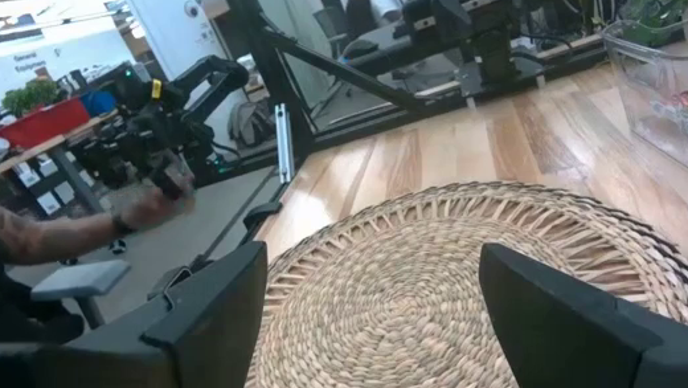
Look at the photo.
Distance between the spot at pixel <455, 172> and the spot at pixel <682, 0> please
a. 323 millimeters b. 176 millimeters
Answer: a
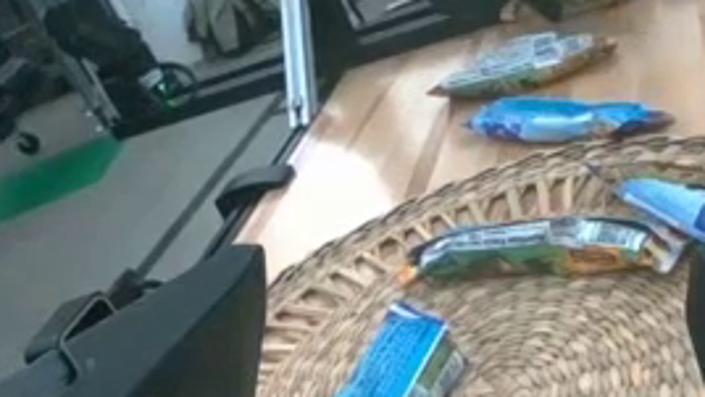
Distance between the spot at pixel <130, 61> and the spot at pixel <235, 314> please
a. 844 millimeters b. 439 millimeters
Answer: a
